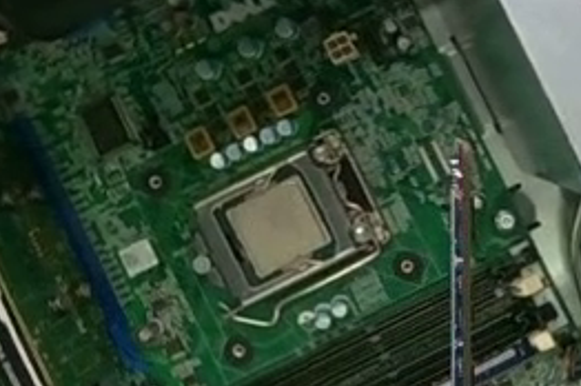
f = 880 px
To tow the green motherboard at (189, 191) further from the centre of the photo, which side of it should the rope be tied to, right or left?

Left.

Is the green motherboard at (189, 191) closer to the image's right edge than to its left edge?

No.

